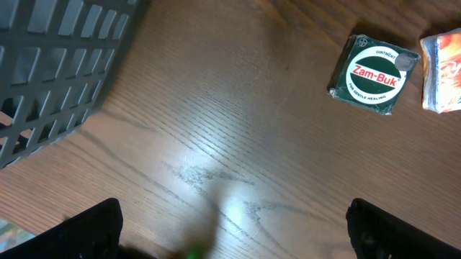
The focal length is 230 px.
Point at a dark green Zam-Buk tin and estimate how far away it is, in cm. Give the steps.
Pixel: (370, 80)
Edges: (362, 107), (385, 42)
Size in pixels = √((385 − 362)² + (107 − 42)²) = 69 px
Real size ≈ 6.5 cm
Depth = focal length × real size ÷ size in pixels = 230 × 6.5 ÷ 69 = 21.7 cm
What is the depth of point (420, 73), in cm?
24.5
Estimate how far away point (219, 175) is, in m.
0.31
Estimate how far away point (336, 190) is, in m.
0.29
